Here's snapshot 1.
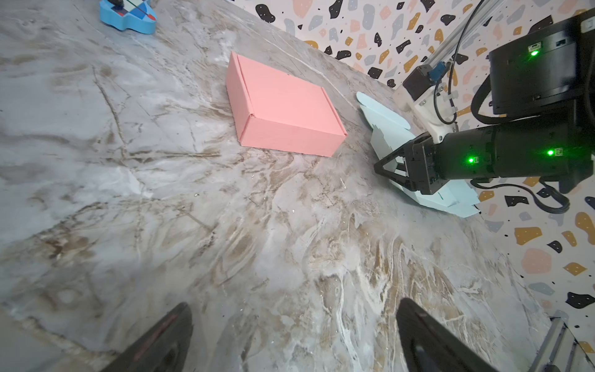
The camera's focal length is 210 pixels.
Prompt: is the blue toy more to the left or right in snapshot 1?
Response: left

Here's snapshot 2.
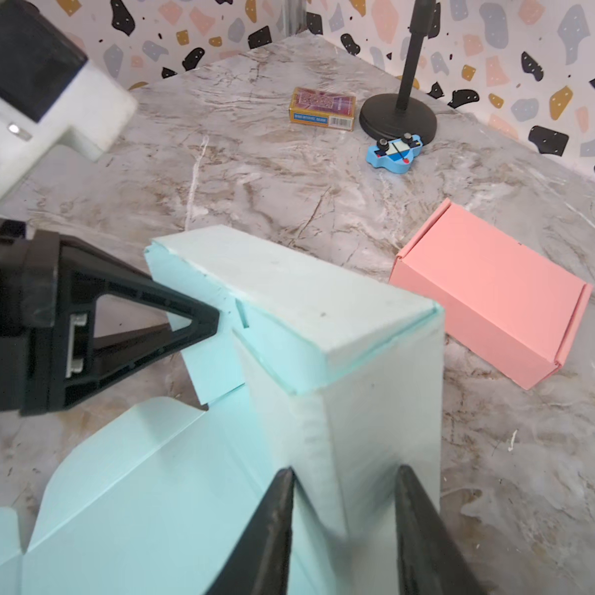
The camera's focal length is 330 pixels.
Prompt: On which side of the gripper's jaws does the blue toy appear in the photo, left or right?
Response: right

